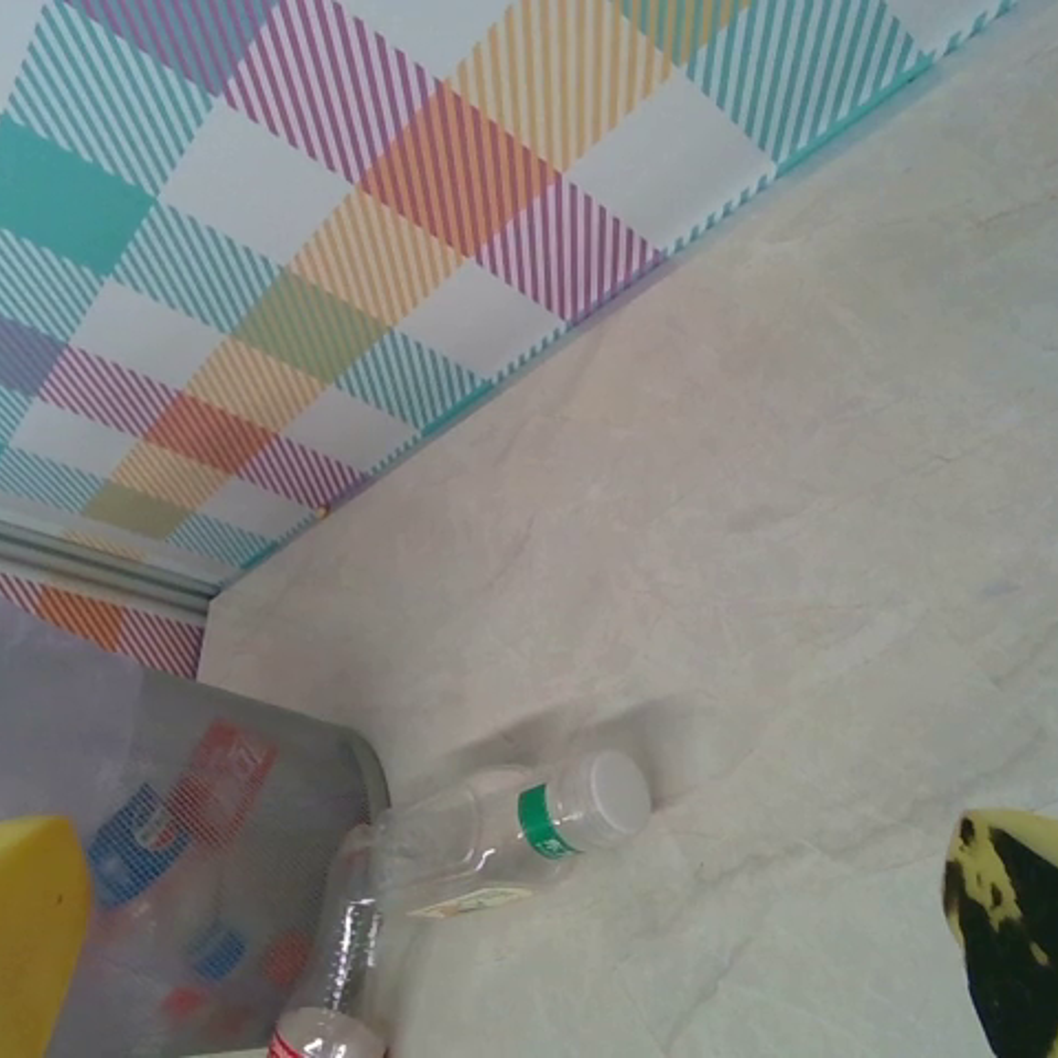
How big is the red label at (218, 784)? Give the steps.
Physical size: about 6.7 cm
Endpoints: (194, 832), (246, 732)
Size in pixels = sqrt((246 - 194)^2 + (832 - 732)^2) = 113 px
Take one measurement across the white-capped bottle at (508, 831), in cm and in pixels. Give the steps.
Physical size: about 6.3 cm
Endpoints: (488, 769), (529, 893)
Size in pixels = sqrt((529 - 488)^2 + (893 - 769)^2) = 131 px
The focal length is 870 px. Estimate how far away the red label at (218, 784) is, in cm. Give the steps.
Distance = focal length * physical size / size in pixels = 870 * 6.7 / 113 = 51.6 cm
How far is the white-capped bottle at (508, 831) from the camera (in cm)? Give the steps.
Distance = focal length * physical size / size in pixels = 870 * 6.3 / 131 = 41.8 cm
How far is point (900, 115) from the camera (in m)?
0.424
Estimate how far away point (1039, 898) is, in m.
0.078
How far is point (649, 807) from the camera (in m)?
0.401
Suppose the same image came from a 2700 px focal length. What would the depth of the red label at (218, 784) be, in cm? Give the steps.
Distance = focal length * physical size / size in pixels = 2700 * 6.7 / 113 = 160.1 cm
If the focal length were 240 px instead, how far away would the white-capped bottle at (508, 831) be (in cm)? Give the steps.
Distance = focal length * physical size / size in pixels = 240 * 6.3 / 131 = 11.5 cm
